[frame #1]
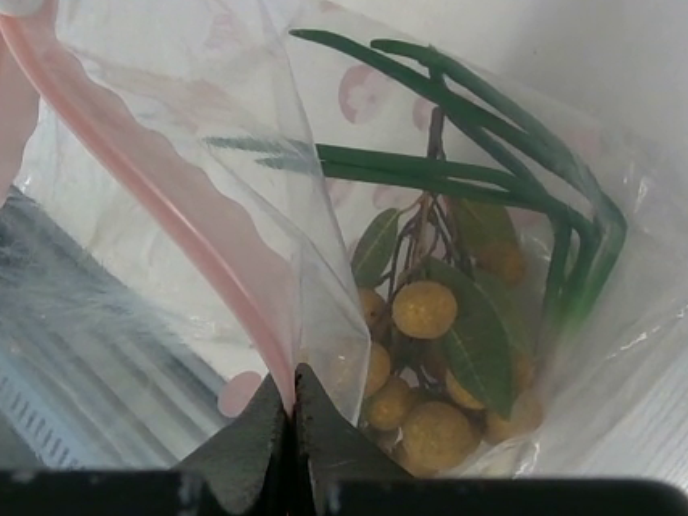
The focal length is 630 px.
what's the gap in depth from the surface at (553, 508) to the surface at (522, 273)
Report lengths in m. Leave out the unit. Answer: 0.313
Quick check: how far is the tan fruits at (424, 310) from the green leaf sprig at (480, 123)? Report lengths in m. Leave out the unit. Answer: 0.122
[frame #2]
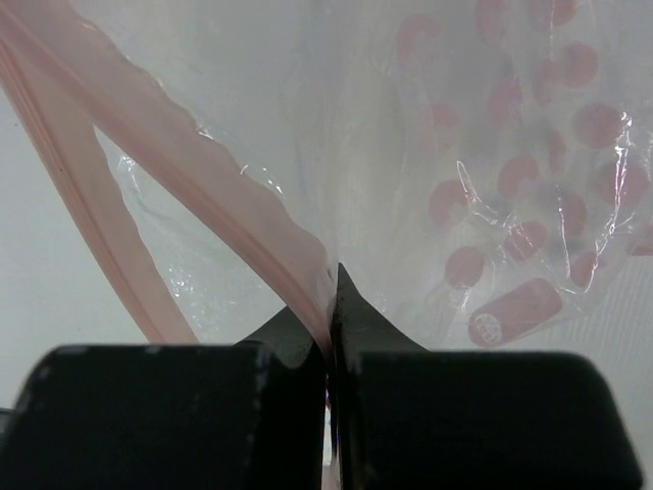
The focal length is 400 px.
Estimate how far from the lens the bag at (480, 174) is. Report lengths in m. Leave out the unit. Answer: 0.302
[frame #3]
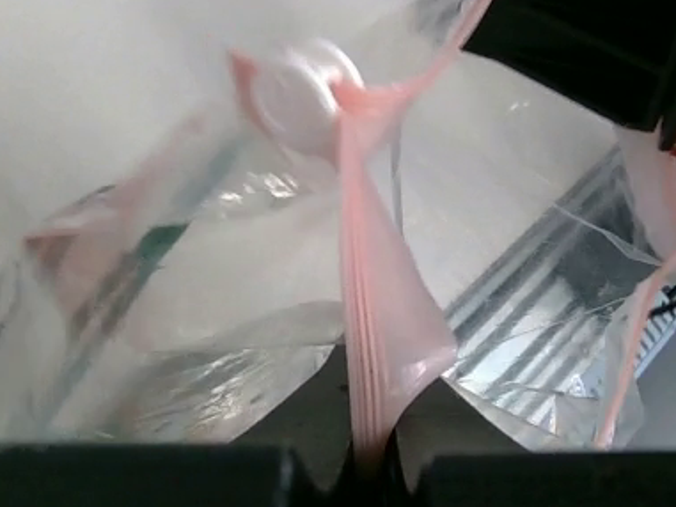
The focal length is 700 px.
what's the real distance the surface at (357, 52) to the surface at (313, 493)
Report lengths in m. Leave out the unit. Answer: 0.498
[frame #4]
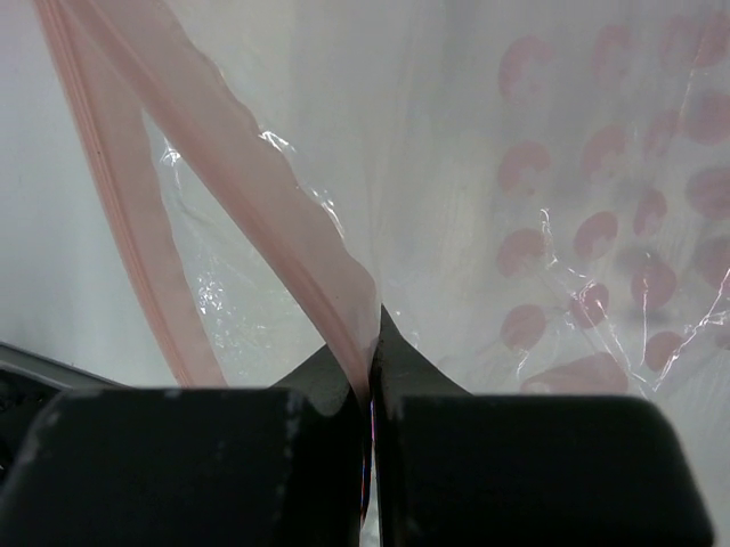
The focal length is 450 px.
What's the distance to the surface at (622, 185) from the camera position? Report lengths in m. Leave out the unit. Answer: 0.286
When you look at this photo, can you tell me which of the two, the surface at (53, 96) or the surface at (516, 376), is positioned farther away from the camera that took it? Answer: surface at (53, 96)
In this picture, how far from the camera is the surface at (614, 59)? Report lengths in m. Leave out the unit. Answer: 0.271
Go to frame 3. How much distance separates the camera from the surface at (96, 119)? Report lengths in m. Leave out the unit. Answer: 0.457
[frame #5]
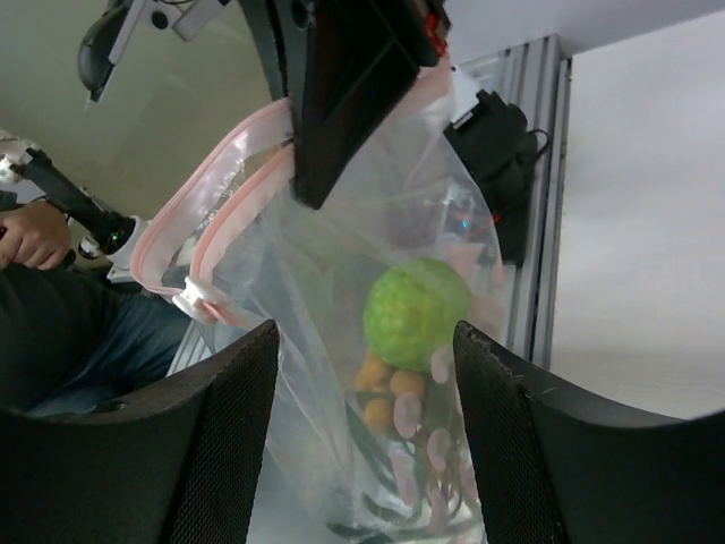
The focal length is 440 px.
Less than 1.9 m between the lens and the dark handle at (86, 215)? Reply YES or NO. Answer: YES
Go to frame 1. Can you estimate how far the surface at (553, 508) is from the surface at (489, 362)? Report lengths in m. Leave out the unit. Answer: 0.306
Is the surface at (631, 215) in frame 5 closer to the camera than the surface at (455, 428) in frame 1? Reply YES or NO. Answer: NO
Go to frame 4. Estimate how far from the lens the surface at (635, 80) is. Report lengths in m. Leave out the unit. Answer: 0.272
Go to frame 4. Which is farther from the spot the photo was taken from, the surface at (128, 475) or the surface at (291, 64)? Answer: surface at (291, 64)
